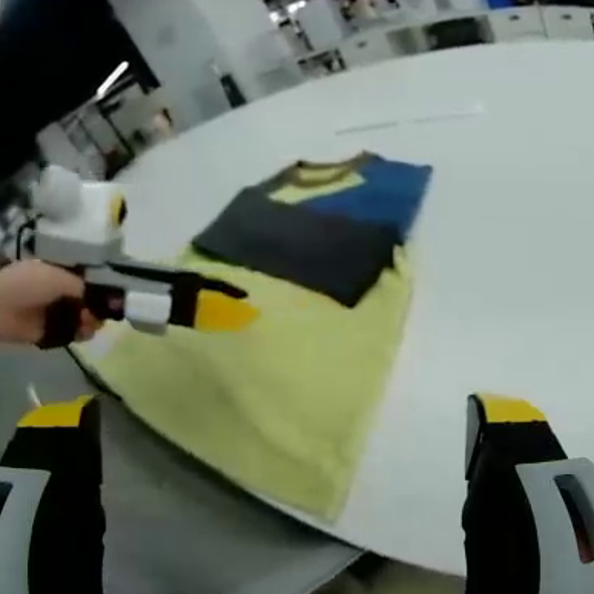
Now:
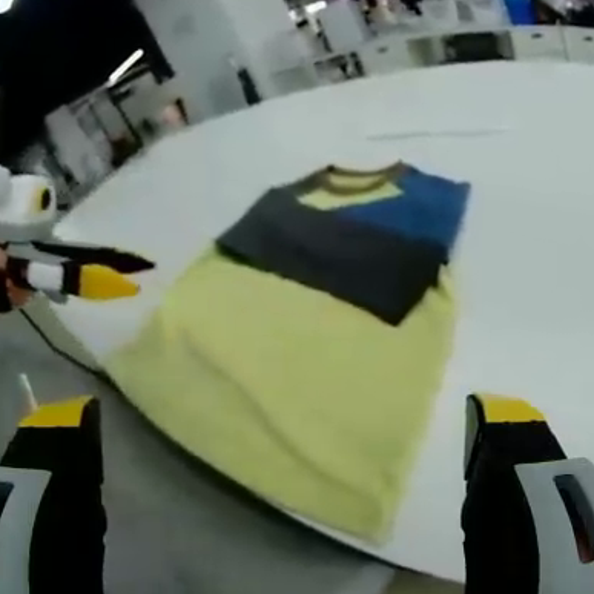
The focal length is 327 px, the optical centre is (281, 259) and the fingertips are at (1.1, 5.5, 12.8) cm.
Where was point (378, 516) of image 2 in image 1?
[331, 493]
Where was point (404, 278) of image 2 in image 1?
[359, 262]
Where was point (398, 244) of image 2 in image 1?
[353, 230]
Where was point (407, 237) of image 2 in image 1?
[365, 222]
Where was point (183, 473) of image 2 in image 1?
[169, 466]
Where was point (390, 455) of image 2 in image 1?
[344, 434]
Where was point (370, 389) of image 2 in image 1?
[326, 370]
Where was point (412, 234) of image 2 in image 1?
[367, 219]
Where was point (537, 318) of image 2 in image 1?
[496, 292]
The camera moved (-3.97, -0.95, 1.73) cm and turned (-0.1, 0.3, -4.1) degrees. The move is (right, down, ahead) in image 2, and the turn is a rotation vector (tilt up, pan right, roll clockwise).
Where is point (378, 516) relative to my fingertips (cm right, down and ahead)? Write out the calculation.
In image 1: (331, 493)
Lens distortion: too large to triangulate
Depth by eye ≈ 15.0 cm
Right of the camera ≈ 6.1 cm
Down from the camera ≈ 16.1 cm
From the fingertips = (right, down, depth) − fingertips = (6.1, 16.1, 15.0) − (1.1, 5.5, 12.8) = (5.0, 10.6, 2.2) cm
Would the fingertips close on that exact spot? no
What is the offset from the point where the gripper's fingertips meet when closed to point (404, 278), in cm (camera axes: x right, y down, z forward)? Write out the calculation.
In image 1: (359, 262)
Lens distortion: too large to triangulate
Depth by eye ≈ 28.5 cm
Right of the camera ≈ 11.3 cm
Down from the camera ≈ 1.8 cm
From the fingertips = (right, down, depth) − fingertips = (11.3, 1.8, 28.5) − (1.1, 5.5, 12.8) = (10.2, -3.7, 15.7) cm
Would the fingertips close on that exact spot? no
